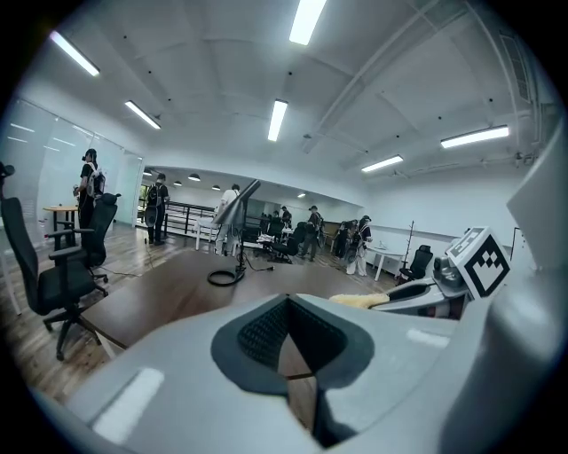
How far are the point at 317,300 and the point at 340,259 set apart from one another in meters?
4.874

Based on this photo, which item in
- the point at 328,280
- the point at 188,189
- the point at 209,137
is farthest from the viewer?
the point at 188,189

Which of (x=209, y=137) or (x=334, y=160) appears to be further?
(x=334, y=160)

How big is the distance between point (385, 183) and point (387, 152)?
130.1 cm

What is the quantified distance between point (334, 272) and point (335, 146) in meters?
3.626

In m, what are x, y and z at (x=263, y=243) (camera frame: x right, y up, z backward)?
(-0.539, -0.371, -3.247)

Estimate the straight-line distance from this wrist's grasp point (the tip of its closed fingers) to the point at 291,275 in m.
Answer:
0.742

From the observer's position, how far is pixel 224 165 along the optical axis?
11.395 ft

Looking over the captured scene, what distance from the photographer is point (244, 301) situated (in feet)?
1.514

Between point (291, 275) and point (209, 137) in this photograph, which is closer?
point (291, 275)

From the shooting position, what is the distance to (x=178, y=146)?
3.051 metres

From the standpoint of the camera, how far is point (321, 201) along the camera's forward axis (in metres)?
4.957

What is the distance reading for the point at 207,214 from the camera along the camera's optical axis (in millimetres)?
3860

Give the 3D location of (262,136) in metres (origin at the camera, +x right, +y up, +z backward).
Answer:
(-0.644, 2.595, -3.323)

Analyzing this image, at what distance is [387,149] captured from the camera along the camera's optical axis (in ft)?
8.524

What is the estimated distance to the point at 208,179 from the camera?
4.118 m

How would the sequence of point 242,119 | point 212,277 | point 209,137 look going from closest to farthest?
point 212,277
point 242,119
point 209,137

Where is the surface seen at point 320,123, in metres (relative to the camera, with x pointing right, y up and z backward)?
(0.786, 2.307, -2.441)

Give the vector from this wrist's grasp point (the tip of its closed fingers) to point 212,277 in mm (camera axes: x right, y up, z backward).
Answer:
(-353, -183, -459)

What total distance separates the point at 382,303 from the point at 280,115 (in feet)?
8.593

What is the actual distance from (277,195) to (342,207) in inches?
101.12

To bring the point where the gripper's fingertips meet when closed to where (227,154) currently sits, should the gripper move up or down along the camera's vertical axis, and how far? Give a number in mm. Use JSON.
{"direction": "up", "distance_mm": 2199}

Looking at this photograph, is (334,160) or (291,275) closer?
(291,275)

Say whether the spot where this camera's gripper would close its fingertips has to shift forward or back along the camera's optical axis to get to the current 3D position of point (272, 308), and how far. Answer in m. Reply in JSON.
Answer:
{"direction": "back", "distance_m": 0.022}

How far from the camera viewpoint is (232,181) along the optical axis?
14.106 feet

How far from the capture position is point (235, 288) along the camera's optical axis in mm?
536

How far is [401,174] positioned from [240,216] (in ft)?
14.395
